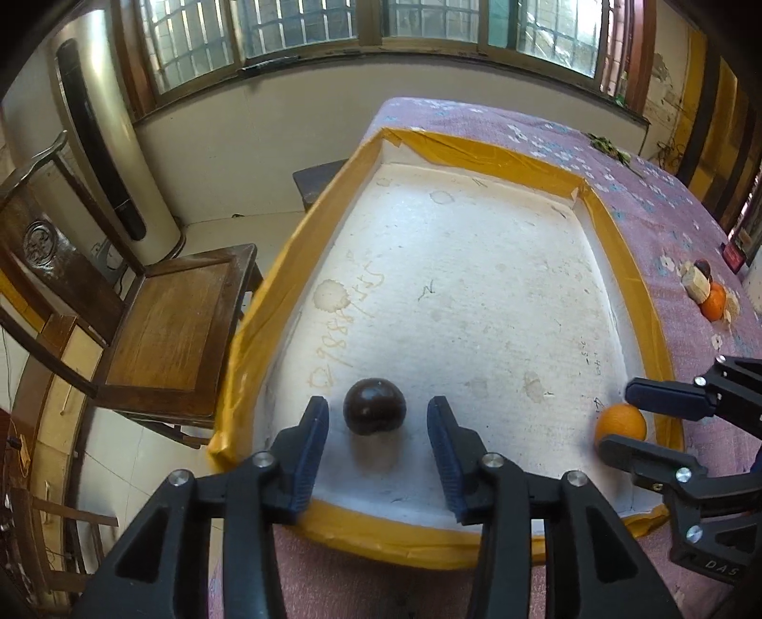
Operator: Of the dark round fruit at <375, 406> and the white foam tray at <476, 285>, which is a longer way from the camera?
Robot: Farther: the white foam tray
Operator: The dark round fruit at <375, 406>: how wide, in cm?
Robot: Around 2.6 cm across.
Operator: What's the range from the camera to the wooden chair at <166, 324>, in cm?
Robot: Roughly 53.4 cm from the viewpoint.
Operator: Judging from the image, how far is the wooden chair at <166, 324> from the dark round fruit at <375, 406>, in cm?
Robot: About 63.1 cm.
